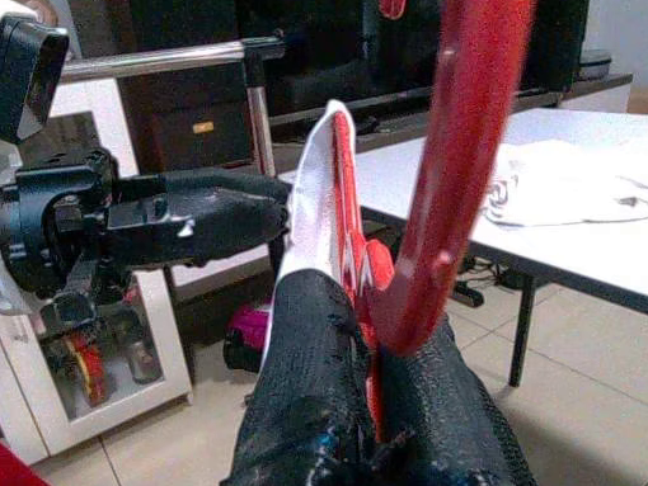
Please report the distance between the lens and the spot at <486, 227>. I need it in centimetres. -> 51.9cm or so.
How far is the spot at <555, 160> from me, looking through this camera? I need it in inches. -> Its depth is about 22.1in.
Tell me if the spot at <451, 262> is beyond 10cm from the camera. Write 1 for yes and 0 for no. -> 0
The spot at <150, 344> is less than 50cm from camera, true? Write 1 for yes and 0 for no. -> 0
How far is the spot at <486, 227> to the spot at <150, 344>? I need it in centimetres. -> About 93.1cm, straight-line.
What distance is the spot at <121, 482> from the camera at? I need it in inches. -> Roughly 41.5in.
